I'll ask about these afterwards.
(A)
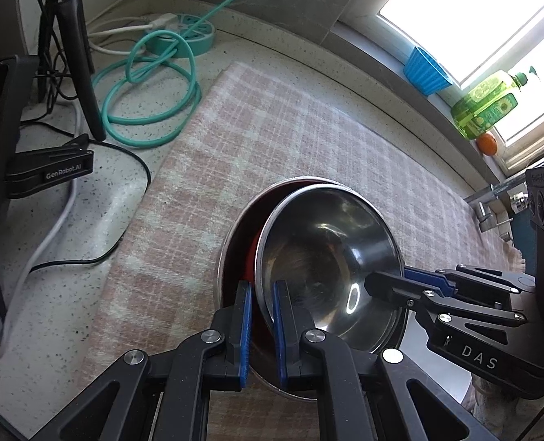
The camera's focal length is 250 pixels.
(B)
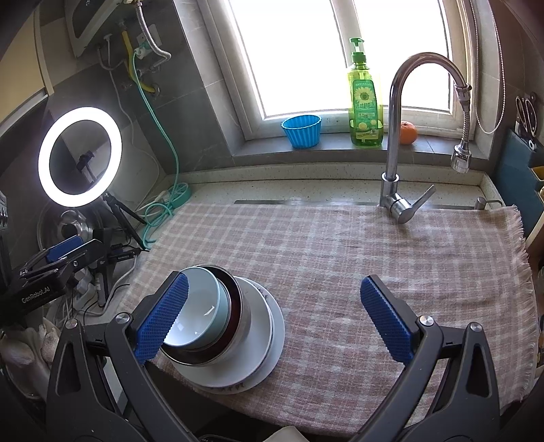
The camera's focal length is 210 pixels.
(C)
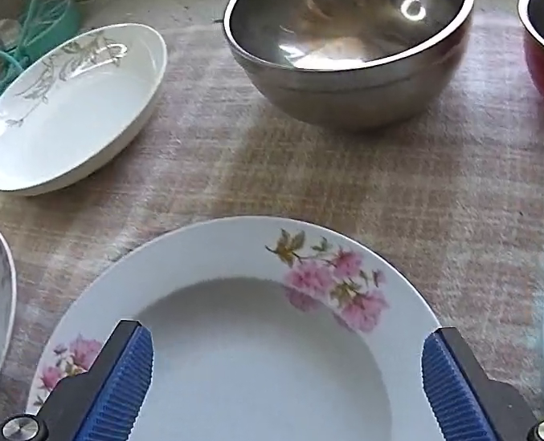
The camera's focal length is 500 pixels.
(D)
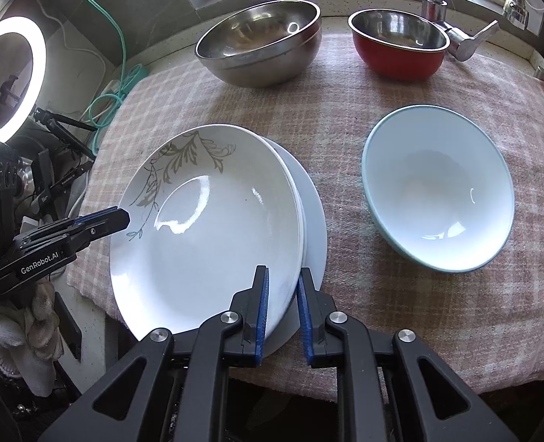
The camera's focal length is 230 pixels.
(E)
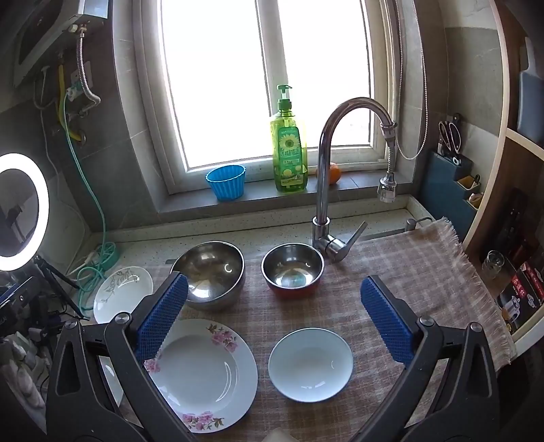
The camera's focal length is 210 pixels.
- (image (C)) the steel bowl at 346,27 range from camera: 11.5 inches
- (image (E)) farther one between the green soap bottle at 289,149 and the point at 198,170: The point at 198,170
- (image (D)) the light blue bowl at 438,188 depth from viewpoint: 5.7 inches
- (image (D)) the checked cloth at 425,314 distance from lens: 5.2 inches
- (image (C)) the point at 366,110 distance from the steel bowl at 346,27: 3.3 inches
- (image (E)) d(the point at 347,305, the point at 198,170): 21.9 inches
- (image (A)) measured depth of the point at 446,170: 19.5 inches
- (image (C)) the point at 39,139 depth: 14.9 inches
